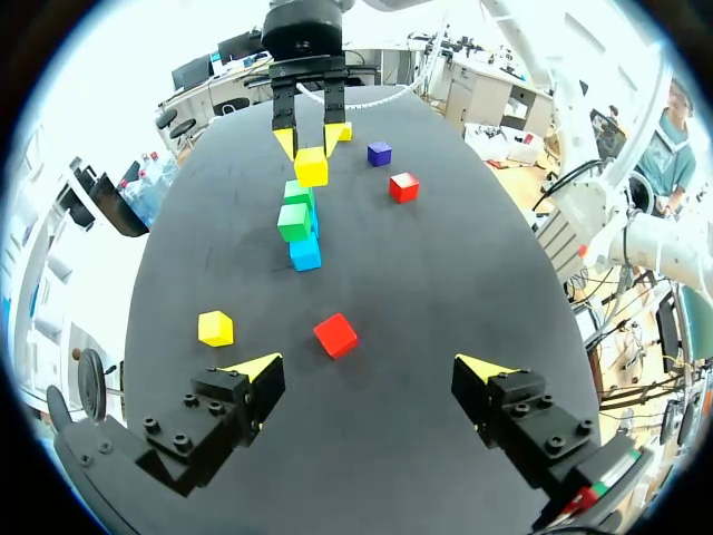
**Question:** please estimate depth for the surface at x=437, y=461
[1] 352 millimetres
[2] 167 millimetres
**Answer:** 2

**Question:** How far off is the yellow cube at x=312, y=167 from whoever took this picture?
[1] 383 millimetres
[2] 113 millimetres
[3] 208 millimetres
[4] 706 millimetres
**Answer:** 3

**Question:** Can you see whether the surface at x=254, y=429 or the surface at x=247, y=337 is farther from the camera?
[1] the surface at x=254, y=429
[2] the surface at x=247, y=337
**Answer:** 2

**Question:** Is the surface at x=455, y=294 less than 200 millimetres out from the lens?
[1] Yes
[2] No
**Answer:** 2

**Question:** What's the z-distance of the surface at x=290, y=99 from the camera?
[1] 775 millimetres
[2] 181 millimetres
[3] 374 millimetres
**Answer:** 2

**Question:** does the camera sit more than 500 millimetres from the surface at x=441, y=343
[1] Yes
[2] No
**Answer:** 2

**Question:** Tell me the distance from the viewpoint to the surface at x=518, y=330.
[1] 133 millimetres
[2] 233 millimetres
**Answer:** 2

